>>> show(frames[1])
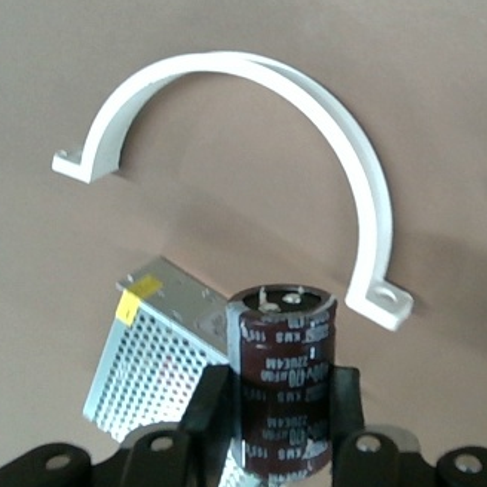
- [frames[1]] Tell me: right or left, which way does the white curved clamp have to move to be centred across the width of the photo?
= left
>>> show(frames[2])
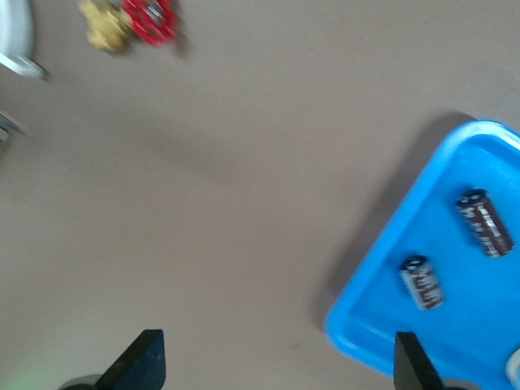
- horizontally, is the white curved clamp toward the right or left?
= left
